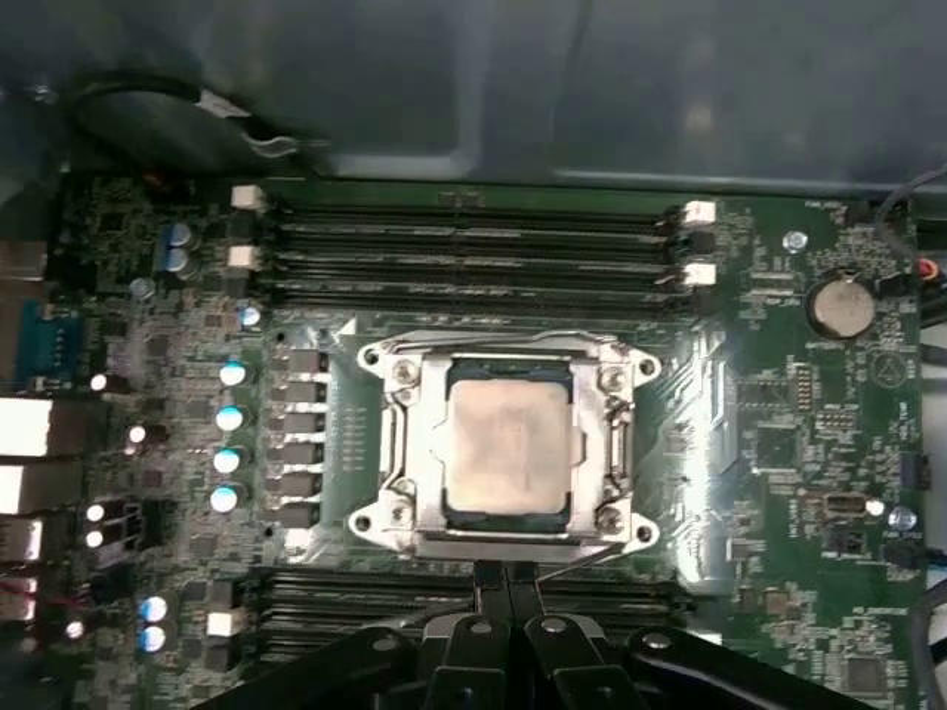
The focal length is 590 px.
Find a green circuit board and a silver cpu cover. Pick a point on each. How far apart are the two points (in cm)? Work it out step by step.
Green circuit board: at (777, 429), depth ≈ 19.9 cm
Silver cpu cover: at (508, 428), depth ≈ 19.1 cm
Offset in the image plane ≈ 9.3 cm
Depth offset = 19.9 − 19.1 = 0.8 cm
Total distance = √(offset in the image plane² + depth offset²) = √(9.3² + 0.8²) = 9.3 cm
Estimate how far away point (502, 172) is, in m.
0.200
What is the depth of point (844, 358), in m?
0.201
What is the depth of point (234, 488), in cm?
19.1
